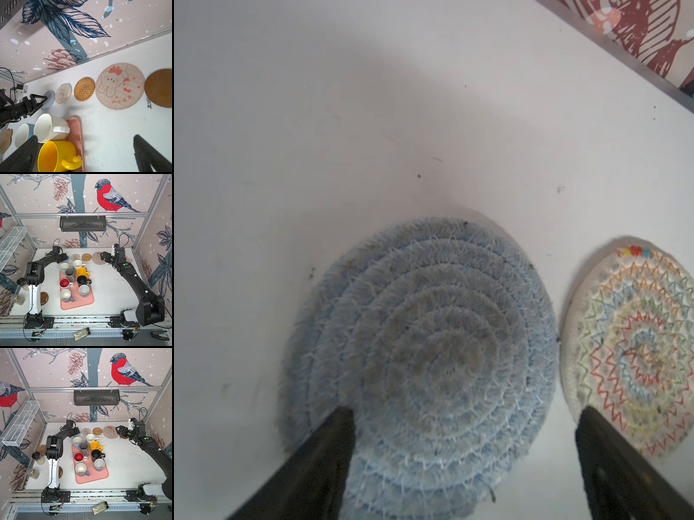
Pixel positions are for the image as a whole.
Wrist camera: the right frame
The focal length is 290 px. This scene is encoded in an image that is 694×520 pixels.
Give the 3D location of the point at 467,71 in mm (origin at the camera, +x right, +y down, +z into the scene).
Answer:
(15, -77, 124)

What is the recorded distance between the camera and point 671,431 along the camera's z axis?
0.481ft

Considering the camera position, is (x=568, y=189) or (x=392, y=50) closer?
(x=392, y=50)

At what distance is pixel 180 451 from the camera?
0.09m

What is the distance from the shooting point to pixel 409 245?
11.0cm

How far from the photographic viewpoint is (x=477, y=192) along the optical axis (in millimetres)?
123

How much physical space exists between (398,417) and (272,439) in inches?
1.52

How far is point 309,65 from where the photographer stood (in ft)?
0.35

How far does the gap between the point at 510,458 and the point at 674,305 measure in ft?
0.39

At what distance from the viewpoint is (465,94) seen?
4.87 inches

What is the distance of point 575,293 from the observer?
136 millimetres

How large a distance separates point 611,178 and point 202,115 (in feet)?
0.57

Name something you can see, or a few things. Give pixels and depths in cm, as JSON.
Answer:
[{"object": "blue-grey woven round coaster", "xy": [422, 343], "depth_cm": 10.9}, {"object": "cream woven coaster", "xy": [633, 347], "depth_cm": 14.0}]

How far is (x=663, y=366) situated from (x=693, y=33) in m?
0.19

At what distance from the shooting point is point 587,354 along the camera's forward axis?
0.13 metres

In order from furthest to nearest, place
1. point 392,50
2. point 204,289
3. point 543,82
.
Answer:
point 543,82, point 392,50, point 204,289

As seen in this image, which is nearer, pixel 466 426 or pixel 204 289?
pixel 204 289

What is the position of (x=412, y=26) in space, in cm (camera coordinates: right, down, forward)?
(-0.8, -8.8, 11.8)
